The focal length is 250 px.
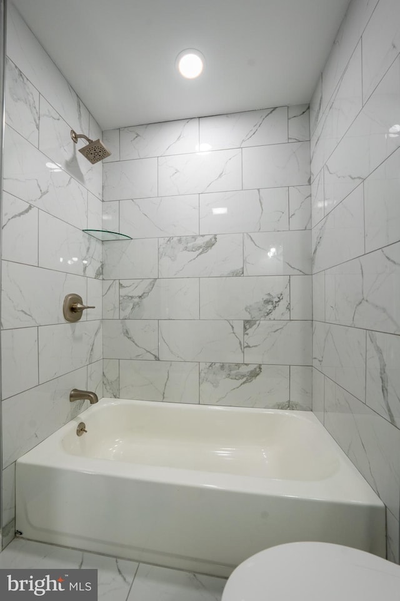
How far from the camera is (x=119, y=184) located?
184cm

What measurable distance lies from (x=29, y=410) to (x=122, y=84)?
1864 mm

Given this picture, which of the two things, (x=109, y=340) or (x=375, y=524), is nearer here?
(x=375, y=524)

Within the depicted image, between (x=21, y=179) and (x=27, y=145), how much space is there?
0.18 m

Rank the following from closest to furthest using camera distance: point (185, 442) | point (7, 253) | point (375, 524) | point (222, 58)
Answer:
1. point (375, 524)
2. point (7, 253)
3. point (222, 58)
4. point (185, 442)

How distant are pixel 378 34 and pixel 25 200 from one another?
1.53 m

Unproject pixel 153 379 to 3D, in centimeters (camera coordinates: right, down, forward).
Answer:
(-33, 55, 177)

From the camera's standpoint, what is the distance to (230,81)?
1473 mm

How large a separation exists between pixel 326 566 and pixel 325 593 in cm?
8

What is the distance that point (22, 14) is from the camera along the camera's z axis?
115 cm

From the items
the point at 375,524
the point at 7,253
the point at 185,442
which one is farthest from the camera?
the point at 185,442

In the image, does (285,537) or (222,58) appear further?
(222,58)

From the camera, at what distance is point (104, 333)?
6.07 ft

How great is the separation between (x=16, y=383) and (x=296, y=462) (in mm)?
1448

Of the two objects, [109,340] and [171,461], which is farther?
[109,340]

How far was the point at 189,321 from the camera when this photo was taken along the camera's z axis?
173 centimetres

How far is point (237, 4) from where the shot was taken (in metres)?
1.11

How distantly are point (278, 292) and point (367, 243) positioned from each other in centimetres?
73

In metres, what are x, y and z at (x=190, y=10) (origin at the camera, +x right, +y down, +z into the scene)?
(-0.04, -1.31, 1.13)

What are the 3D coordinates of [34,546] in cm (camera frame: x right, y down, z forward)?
(-72, 107, 109)

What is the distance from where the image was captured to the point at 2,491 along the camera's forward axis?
105cm

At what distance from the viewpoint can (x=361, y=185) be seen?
98 centimetres

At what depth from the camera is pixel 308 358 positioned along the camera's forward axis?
1.62 metres
